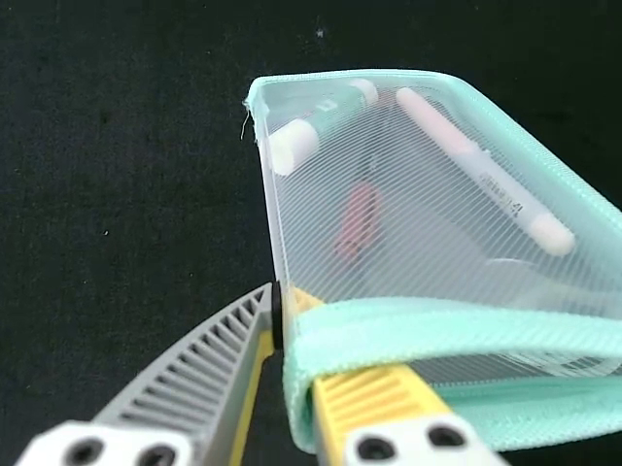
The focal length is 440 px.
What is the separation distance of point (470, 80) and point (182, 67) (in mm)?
190

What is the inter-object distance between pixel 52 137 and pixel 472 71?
0.274 meters

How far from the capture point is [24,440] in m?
0.234

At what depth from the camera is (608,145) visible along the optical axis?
0.278 m

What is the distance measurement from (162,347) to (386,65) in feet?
0.737

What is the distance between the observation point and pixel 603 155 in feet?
0.907

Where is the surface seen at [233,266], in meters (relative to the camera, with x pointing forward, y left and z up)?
(0.258, 0.045, -0.020)

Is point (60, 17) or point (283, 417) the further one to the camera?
point (60, 17)

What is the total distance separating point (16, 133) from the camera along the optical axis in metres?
0.279

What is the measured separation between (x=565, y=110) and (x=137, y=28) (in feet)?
0.944

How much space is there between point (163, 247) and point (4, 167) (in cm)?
11.5

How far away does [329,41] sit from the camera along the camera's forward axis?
0.972ft

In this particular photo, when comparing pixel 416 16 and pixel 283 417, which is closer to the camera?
pixel 283 417

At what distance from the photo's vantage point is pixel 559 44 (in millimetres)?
296

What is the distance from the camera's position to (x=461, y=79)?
0.949 ft

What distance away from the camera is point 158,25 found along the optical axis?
0.980 ft

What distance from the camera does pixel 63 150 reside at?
27.6cm

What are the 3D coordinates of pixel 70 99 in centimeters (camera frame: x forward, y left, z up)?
(28.5, 15.5, 8.6)

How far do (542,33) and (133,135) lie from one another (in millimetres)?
280

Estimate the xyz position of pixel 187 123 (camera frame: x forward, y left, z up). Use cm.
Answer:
(28.1, 7.9, 7.0)
